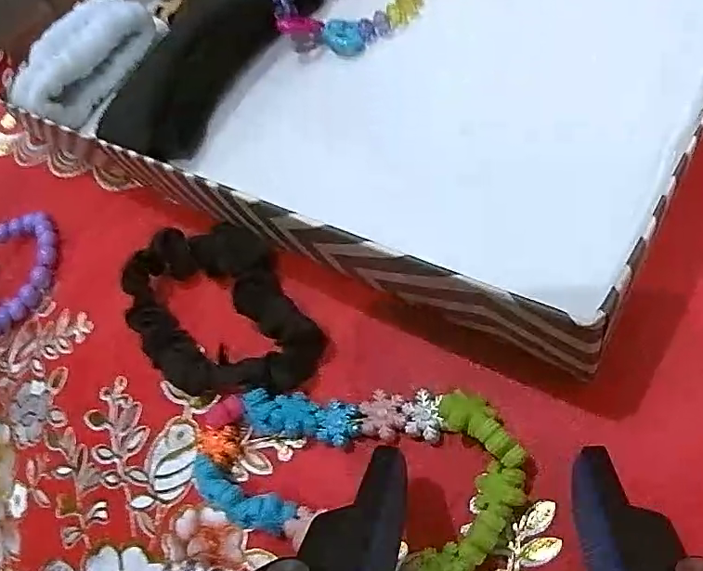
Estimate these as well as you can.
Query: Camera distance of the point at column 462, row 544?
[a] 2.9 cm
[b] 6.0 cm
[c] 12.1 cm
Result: c
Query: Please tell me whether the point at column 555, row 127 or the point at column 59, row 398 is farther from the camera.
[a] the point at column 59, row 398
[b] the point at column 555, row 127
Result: a
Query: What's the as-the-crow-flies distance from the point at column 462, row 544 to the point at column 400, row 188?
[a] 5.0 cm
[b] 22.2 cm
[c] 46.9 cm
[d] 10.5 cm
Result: d
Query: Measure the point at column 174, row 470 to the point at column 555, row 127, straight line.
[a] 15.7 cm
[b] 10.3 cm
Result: a
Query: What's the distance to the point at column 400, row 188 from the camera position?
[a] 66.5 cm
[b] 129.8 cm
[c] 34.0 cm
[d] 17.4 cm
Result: d
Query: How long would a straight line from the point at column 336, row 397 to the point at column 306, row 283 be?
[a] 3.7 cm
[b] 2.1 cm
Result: a
